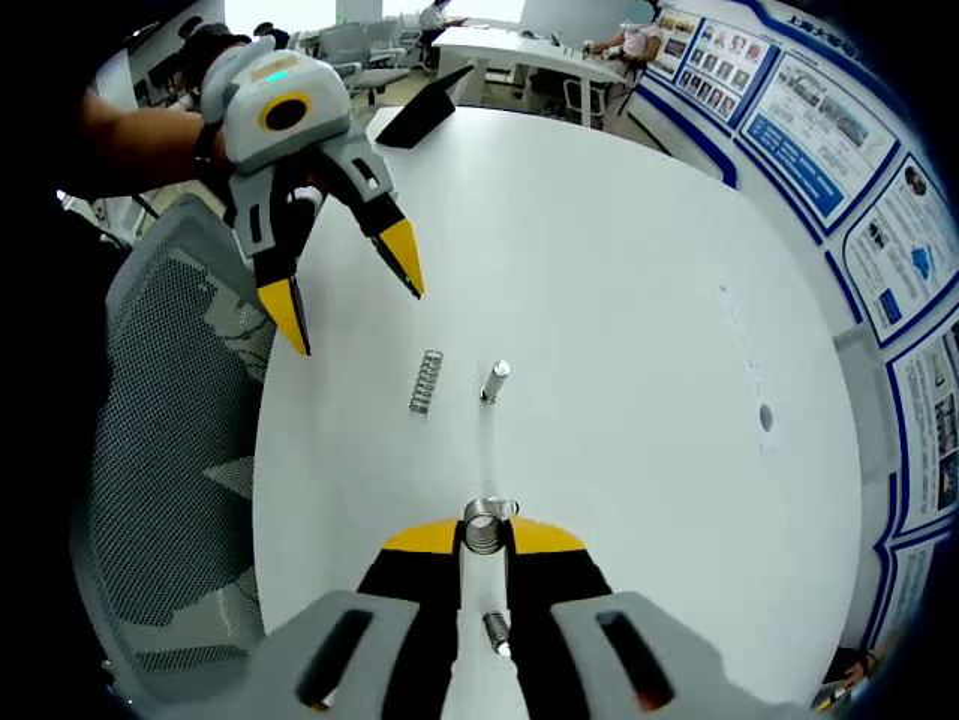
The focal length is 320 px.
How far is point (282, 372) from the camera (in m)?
0.246
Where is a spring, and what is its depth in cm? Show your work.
Pixel: (424, 386)
Opposite edges: (417, 411), (434, 350)
Size in pixels = sqrt((434 - 417)^2 + (411 - 350)^2) = 63 px
True size: about 5.5 cm
Depth = focal length * true size / size in pixels = 320 * 5.5 / 63 = 27.9 cm
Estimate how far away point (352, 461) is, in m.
0.228
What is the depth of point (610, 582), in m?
0.212
